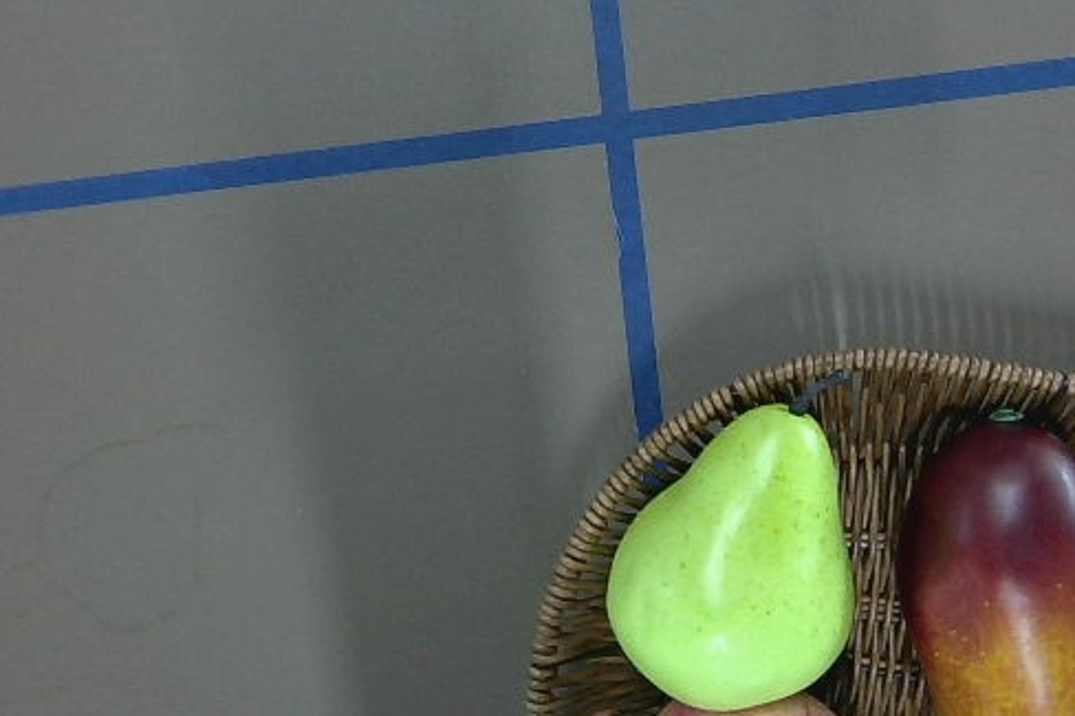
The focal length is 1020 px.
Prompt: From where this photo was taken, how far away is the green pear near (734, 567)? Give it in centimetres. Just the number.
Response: 29.2

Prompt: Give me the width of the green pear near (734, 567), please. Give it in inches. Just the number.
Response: 2.7

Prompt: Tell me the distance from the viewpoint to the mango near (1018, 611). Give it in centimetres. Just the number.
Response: 29.5

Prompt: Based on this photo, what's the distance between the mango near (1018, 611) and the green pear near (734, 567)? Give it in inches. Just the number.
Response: 3.3

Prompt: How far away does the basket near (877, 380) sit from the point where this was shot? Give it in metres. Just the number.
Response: 0.324

